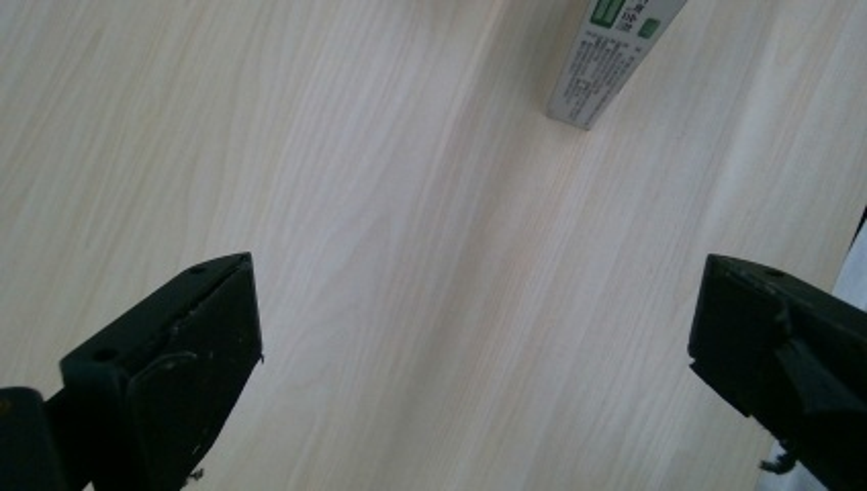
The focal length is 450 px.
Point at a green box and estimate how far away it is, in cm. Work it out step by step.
Pixel: (610, 56)
Opposite edges: (579, 29), (633, 70)
Apparent size = sqrt((633 - 579)**2 + (70 - 29)**2) = 68 px
Real size ~ 2.8 cm
Depth = focal length * real size / apparent size = 450 * 2.8 / 68 = 18.5 cm
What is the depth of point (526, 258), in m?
0.255
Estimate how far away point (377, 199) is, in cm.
27.1
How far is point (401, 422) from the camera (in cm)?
25.7
